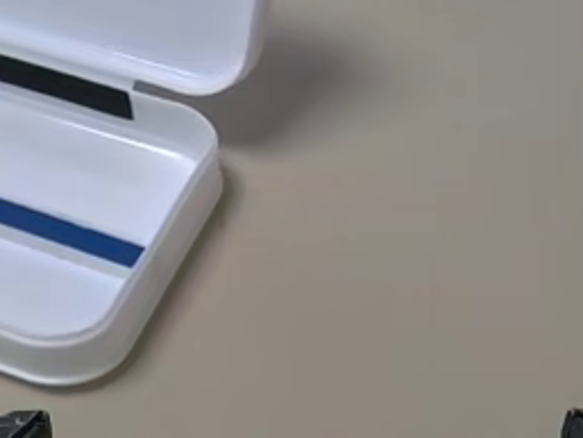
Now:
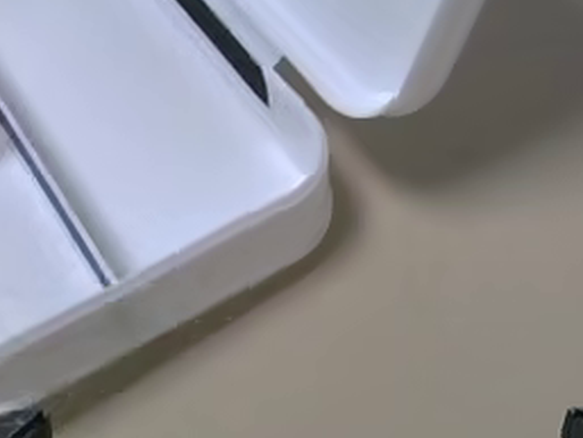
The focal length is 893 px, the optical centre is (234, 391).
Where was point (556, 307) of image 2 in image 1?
out of view
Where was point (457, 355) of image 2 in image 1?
out of view
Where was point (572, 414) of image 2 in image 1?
on the gripper
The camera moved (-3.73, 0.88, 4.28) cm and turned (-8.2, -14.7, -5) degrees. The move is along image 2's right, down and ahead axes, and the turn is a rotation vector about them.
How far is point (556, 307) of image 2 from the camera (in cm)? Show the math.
In image 1: out of view, so can't triangulate
Estimated depth: about 15.3 cm
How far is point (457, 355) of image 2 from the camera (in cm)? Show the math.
In image 1: out of view, so can't triangulate
Estimated depth: about 15.3 cm
